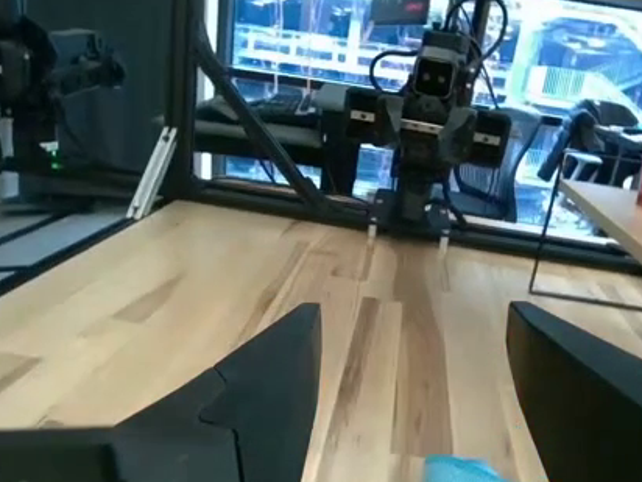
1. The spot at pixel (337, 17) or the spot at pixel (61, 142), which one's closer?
The spot at pixel (61, 142)
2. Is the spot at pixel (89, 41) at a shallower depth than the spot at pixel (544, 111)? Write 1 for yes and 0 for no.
1
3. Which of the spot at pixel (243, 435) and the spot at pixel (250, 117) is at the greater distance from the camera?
The spot at pixel (250, 117)
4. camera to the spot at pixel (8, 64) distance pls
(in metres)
0.72 meters
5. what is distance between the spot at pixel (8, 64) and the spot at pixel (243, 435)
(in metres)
0.82 meters
